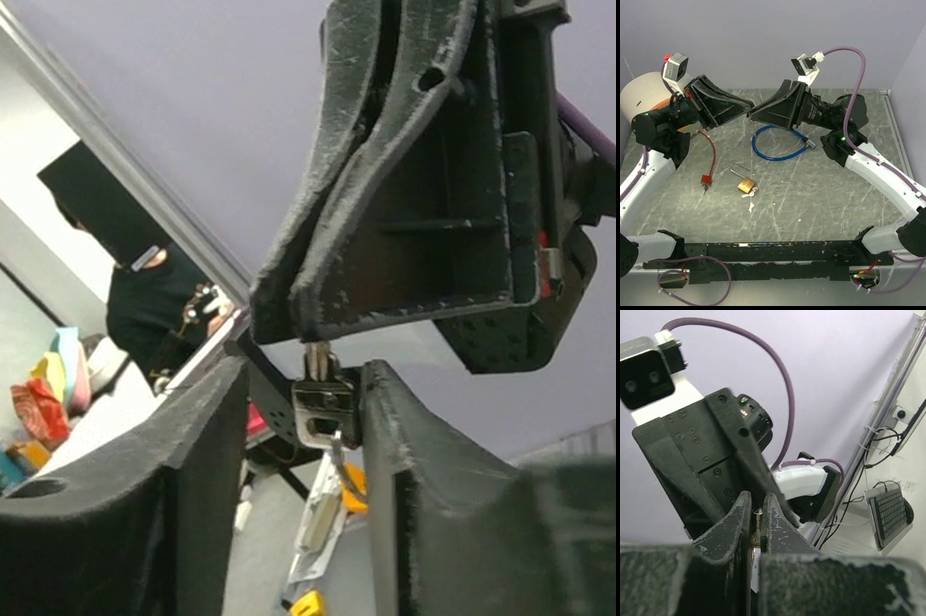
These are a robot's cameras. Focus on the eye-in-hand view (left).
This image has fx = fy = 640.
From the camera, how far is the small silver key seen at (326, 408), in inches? 5.7 inches
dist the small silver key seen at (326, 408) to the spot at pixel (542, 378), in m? 0.711 metres
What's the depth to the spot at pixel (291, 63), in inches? 26.4 inches
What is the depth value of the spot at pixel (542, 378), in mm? 790 millimetres
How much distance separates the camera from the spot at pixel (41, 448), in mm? 2868 millimetres
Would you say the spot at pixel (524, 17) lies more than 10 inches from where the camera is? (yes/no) No
